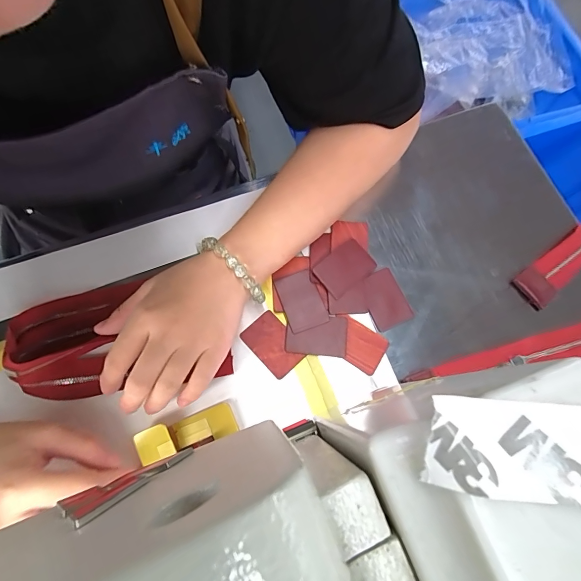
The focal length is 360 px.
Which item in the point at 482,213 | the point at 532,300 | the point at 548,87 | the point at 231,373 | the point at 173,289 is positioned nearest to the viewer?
the point at 173,289

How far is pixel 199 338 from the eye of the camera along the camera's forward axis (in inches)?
10.30

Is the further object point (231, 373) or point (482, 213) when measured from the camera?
point (482, 213)

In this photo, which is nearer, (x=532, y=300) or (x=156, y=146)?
(x=156, y=146)

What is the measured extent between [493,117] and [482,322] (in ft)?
0.734

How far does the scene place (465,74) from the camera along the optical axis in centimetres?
57.8

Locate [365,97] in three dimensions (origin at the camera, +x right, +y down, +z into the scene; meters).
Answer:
(0.054, -0.140, 0.269)

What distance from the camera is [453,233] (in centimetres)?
35.5

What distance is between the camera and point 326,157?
11.81 inches

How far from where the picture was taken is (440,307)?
332 mm

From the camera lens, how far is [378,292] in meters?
0.330

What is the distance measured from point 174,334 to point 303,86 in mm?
206

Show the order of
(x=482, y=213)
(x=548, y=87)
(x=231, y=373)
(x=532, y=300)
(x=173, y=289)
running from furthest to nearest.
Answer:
(x=548, y=87)
(x=482, y=213)
(x=532, y=300)
(x=231, y=373)
(x=173, y=289)

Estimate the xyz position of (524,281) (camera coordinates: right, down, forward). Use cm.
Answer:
(21.3, -0.8, 33.6)

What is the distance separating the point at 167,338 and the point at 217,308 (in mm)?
43

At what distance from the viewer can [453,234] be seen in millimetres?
355

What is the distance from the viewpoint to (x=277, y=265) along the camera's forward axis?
0.996 ft

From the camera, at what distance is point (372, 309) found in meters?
0.326

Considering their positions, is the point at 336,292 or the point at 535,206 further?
the point at 535,206

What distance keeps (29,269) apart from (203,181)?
0.229 metres

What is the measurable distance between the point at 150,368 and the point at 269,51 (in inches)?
8.72

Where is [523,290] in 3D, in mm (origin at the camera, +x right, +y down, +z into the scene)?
(213, 0, 337)

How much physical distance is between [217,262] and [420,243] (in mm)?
194
